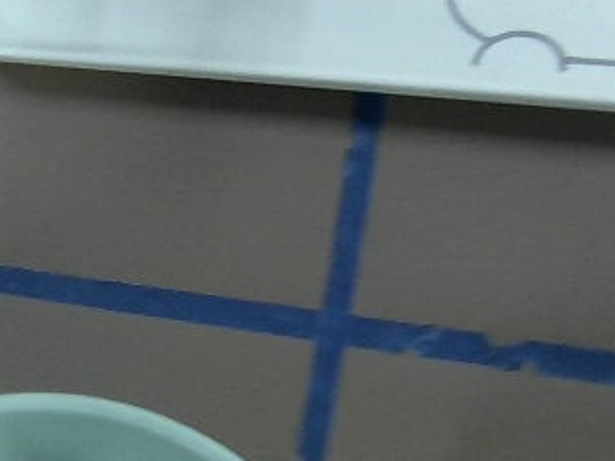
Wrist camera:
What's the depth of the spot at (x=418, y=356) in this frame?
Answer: 10.9 in
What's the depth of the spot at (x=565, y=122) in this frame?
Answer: 11.0 in
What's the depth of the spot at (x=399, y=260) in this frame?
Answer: 11.2 in
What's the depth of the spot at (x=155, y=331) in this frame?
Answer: 11.8 in
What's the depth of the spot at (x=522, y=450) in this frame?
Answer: 10.4 in
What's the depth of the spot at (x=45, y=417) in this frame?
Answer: 7.4 in
